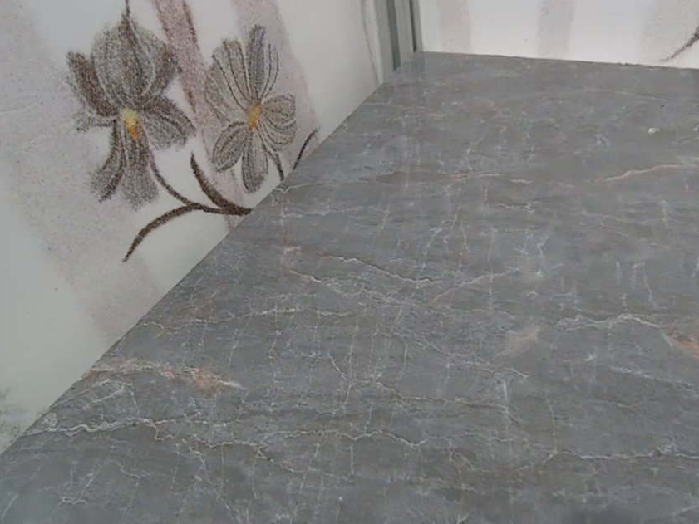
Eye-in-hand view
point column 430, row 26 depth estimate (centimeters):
56.0
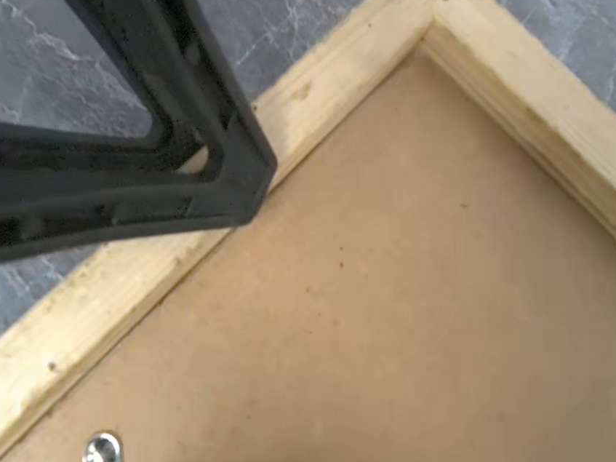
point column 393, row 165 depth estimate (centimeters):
12.2
